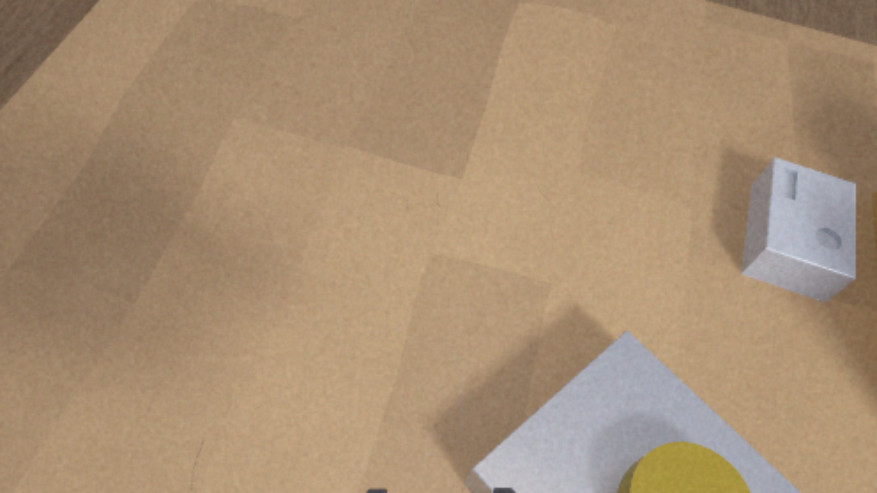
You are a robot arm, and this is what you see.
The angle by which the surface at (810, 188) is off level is 0 deg.
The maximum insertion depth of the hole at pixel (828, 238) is 0.3 cm.
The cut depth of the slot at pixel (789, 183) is 0.3 cm.
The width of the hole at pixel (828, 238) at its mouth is 1.3 cm.
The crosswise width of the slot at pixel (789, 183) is 0.7 cm.
